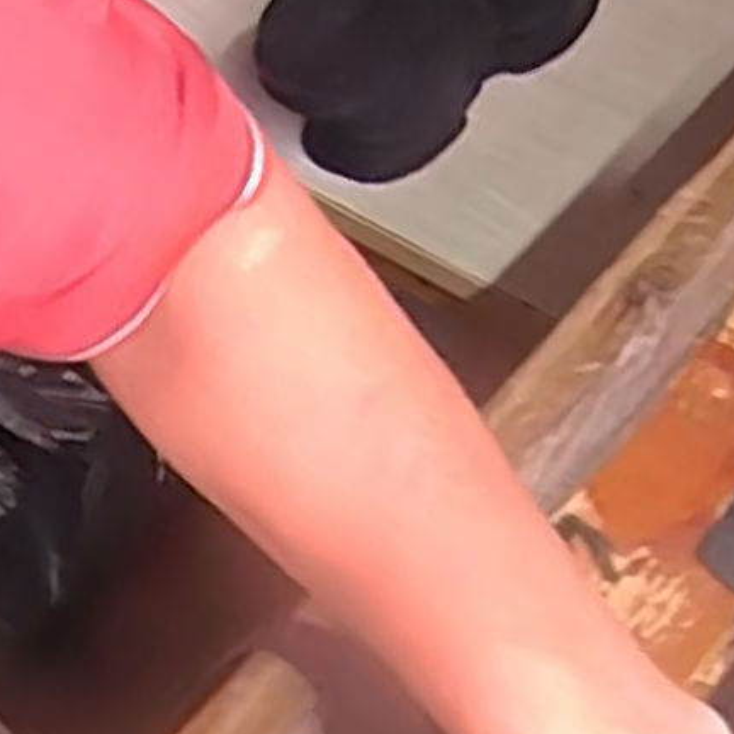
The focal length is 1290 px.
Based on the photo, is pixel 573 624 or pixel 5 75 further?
pixel 573 624

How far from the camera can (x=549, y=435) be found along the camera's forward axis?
1.491 feet

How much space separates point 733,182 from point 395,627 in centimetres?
26.9

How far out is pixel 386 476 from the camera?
32.8 cm

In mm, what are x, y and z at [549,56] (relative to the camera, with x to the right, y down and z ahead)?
(124, -211, 875)

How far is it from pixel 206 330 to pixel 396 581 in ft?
0.272

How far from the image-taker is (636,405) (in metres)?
0.476

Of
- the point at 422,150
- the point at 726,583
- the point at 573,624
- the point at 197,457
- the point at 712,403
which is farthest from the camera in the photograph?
the point at 422,150

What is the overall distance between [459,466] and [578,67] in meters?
0.578

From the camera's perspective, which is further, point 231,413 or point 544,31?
point 544,31

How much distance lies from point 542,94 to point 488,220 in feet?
0.407

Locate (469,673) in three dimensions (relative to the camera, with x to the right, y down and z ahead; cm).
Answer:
(2.5, 7.5, 31.4)

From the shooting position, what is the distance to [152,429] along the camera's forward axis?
1.234ft

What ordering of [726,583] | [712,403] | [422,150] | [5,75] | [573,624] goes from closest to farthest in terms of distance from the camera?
[5,75] < [573,624] < [726,583] < [712,403] < [422,150]

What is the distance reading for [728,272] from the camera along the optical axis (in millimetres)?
499

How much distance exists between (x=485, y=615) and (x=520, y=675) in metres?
0.017

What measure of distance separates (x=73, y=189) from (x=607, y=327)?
233 mm

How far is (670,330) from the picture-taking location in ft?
1.572

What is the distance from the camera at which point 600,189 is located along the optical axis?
0.803 meters

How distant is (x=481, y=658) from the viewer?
31.3cm

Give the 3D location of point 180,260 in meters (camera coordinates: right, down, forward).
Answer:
(-0.049, -0.028, 0.346)

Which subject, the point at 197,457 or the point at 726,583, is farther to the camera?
the point at 726,583

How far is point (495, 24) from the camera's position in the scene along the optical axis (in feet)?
2.637
